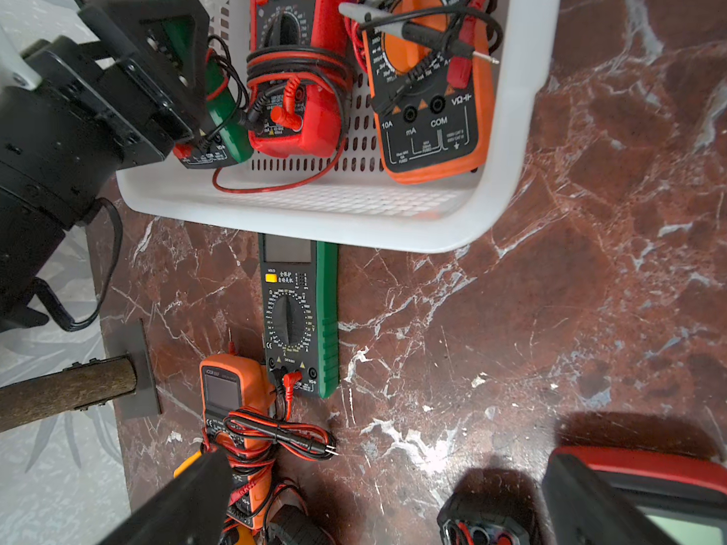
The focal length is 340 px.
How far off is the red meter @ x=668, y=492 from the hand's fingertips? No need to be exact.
The fingertips are 17 centimeters from the red meter @ x=668, y=492.
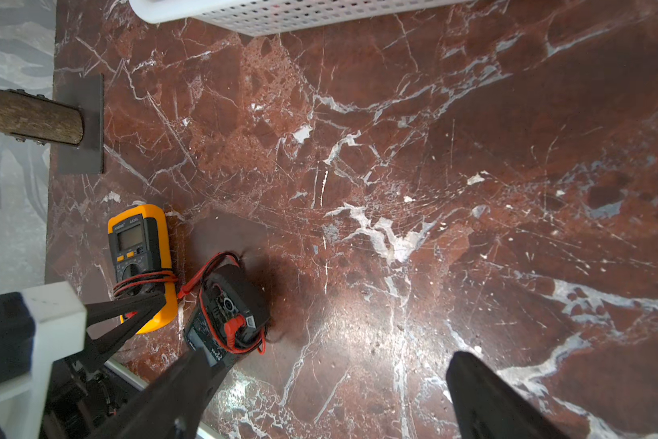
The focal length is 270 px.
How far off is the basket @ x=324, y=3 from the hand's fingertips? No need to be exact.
The fingertips are 22 centimeters from the basket @ x=324, y=3.
